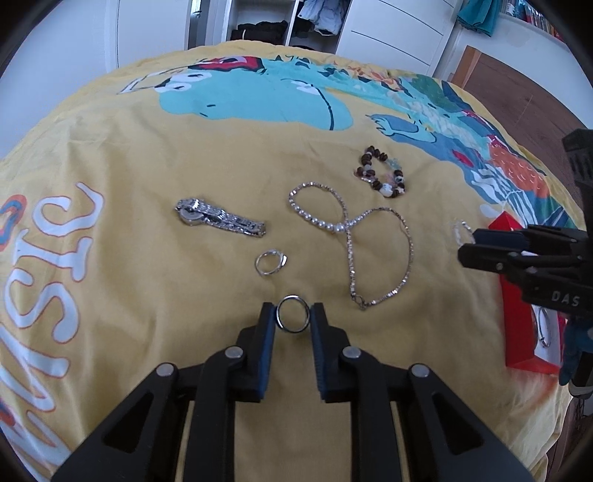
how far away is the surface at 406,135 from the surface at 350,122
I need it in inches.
4.3 inches
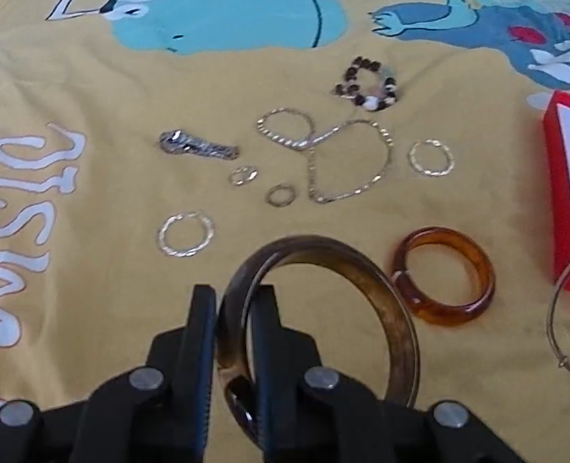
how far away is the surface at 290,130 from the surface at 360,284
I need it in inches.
9.4 inches
